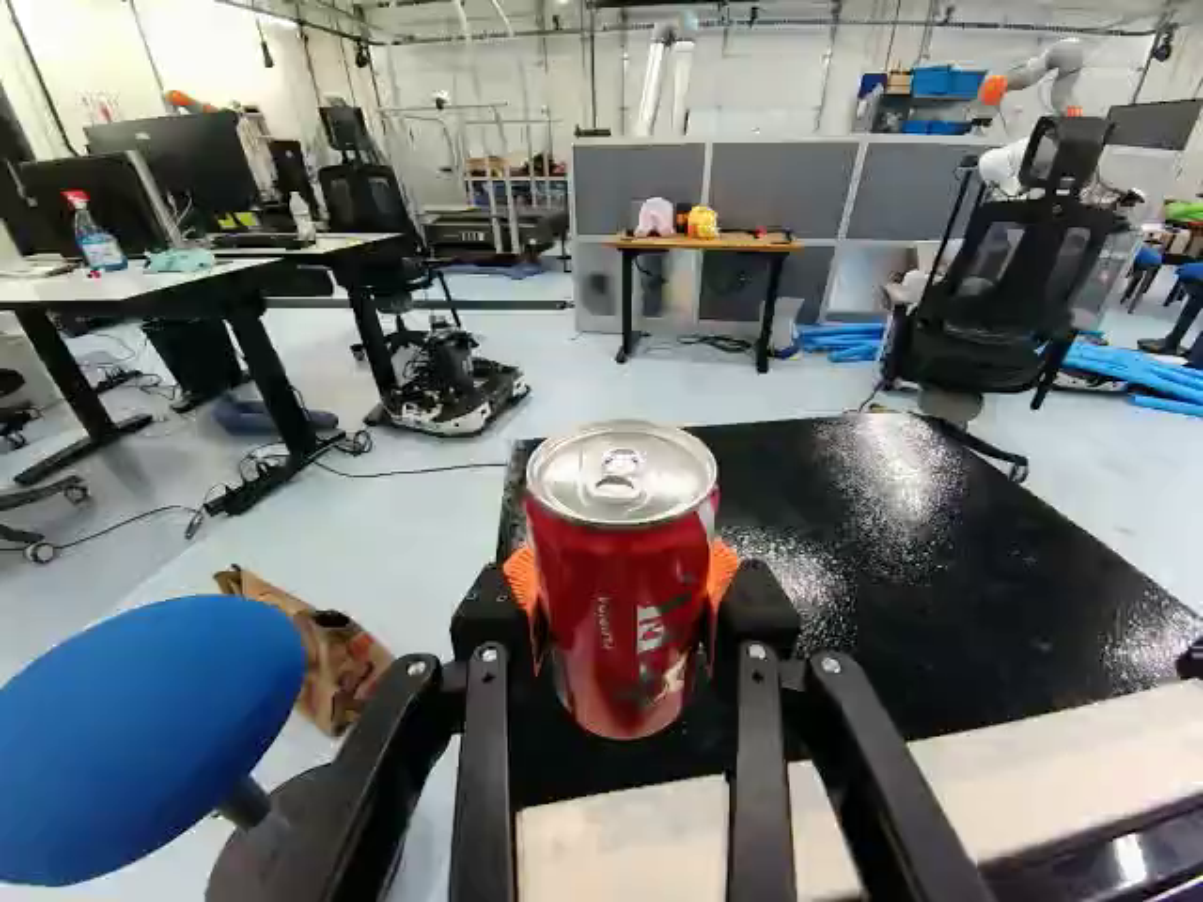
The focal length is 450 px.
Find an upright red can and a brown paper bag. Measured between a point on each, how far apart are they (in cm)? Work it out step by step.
Upright red can: at (619, 630), depth ≈ 13.2 cm
Brown paper bag: at (320, 649), depth ≈ 88.2 cm
Offset in the image plane ≈ 66.8 cm
Depth offset = 88.2 - 13.2 = 75.0 cm
Total distance = √(offset in the image plane² + depth offset²) = √(66.8² + 75.0²) = 100.4 cm
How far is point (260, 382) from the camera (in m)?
1.610
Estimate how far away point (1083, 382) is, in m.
2.475
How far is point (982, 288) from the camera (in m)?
1.491
